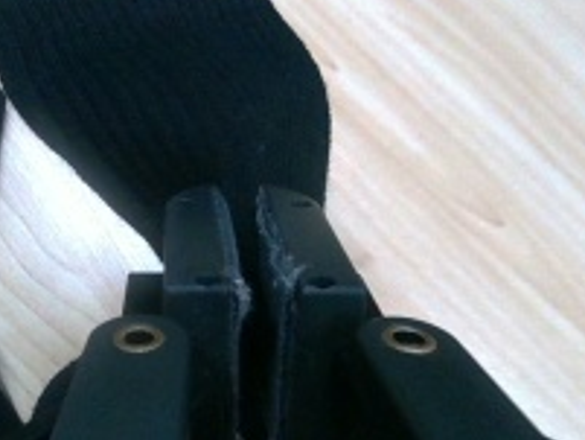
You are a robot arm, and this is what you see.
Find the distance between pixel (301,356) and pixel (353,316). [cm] 0.8 cm
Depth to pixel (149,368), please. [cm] 6.6 cm
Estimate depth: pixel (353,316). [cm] 8.0 cm
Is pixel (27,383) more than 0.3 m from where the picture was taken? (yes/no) no
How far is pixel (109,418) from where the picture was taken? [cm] 5.8 cm
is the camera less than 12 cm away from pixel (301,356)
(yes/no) yes
